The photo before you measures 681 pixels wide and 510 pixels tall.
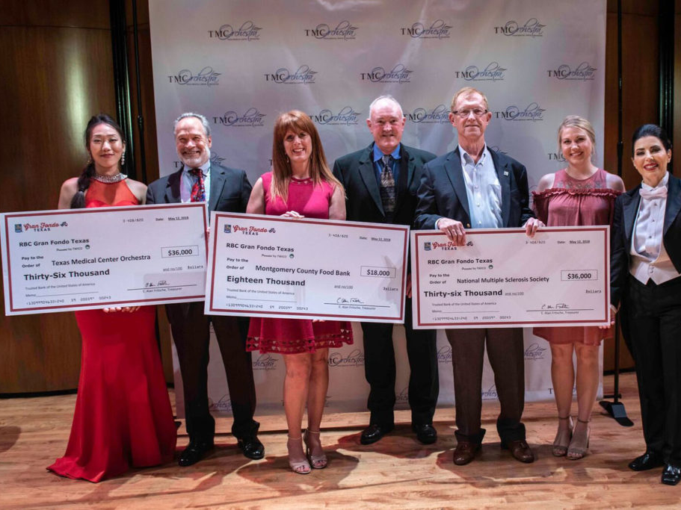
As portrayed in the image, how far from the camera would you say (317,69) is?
12.2 ft

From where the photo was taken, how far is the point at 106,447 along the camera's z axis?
2983 mm

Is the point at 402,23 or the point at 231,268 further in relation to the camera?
the point at 402,23

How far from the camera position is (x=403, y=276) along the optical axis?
2827 mm

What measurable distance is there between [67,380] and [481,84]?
3758mm

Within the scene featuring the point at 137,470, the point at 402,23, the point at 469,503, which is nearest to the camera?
the point at 469,503

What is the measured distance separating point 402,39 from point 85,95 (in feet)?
7.69

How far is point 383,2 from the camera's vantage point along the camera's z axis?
12.1ft

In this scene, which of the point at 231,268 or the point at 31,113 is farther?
the point at 31,113

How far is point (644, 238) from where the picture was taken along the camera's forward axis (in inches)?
107

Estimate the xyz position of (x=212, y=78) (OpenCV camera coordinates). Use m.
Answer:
(-0.82, -1.13, 3.70)

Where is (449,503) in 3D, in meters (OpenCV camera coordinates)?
(0.50, 1.14, 2.63)

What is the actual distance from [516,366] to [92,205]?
233cm

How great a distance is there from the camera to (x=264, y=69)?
146 inches

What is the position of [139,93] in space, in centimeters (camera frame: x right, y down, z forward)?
(-126, -101, 362)

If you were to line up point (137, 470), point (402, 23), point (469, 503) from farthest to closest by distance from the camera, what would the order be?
1. point (402, 23)
2. point (137, 470)
3. point (469, 503)

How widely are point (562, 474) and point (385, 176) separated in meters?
1.82

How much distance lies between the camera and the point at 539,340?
397cm

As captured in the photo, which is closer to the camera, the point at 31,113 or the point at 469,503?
the point at 469,503

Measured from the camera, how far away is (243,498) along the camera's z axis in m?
2.75

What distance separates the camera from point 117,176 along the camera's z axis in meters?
3.06

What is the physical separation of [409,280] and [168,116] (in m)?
1.91

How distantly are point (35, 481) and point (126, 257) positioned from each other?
4.21 feet
